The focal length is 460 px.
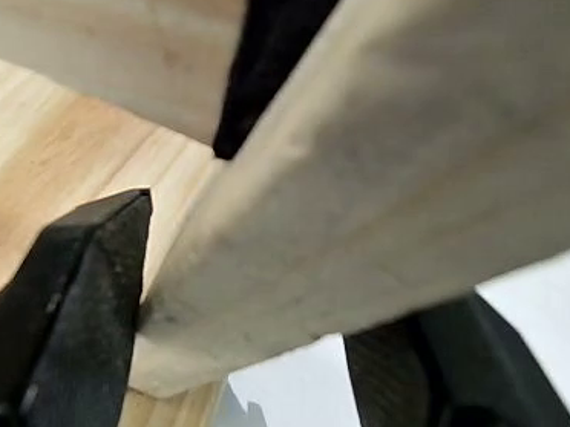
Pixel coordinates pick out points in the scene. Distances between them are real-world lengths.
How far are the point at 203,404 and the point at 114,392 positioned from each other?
7.6 centimetres

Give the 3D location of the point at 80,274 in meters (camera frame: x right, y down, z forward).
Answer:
(-0.030, 0.009, 0.067)

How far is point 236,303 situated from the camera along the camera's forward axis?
0.219 ft

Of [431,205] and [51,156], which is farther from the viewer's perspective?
[51,156]

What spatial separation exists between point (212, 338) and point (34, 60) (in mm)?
52

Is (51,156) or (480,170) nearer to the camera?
(480,170)

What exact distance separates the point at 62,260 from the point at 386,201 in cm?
4.8

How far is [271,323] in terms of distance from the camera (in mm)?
68

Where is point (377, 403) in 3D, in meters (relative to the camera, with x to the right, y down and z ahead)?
(0.015, 0.031, 0.079)

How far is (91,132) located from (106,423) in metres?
0.14

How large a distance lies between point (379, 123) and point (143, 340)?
8.1 centimetres

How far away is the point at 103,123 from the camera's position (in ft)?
0.63

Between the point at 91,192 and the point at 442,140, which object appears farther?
the point at 91,192

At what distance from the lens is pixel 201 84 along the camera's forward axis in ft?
0.17

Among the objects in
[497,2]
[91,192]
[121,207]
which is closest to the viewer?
[497,2]

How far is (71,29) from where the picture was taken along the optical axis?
0.05 metres

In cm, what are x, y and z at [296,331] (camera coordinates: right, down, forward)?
(0.2, 1.7, 6.8)

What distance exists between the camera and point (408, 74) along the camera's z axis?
0.04 meters

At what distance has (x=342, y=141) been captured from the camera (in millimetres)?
43

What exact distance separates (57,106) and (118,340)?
144 millimetres

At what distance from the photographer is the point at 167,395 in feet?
0.46

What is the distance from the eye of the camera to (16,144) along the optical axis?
0.17 meters

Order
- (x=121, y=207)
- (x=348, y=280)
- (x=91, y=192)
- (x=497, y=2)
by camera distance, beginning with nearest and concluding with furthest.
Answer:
1. (x=497, y=2)
2. (x=348, y=280)
3. (x=121, y=207)
4. (x=91, y=192)
